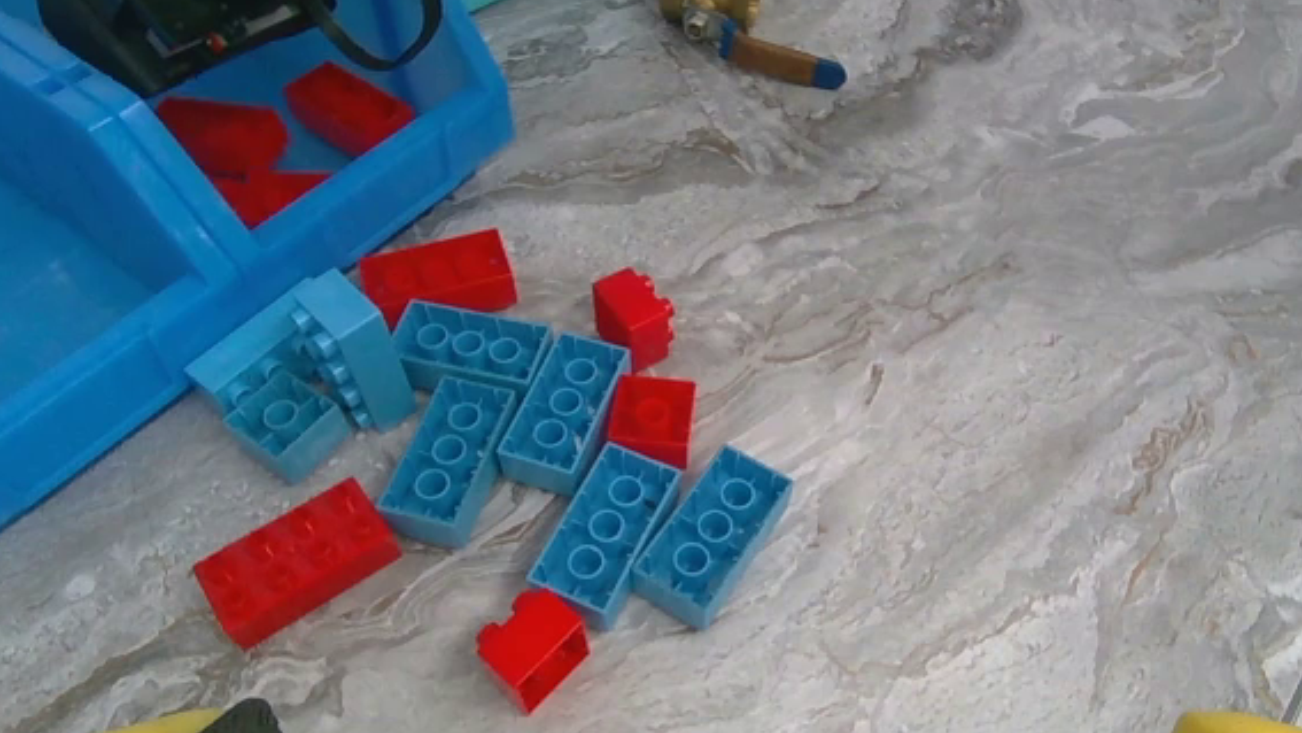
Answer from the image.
### In which direction, left or right, would the red lego located at column 315, row 550 travel across the frame if it were brought toward the middle?
right

### If a tape measure were stretched from the light blue brick located at column 628, row 492 to the red lego located at column 315, row 550, which way would it unroll in the image, right or left?
left

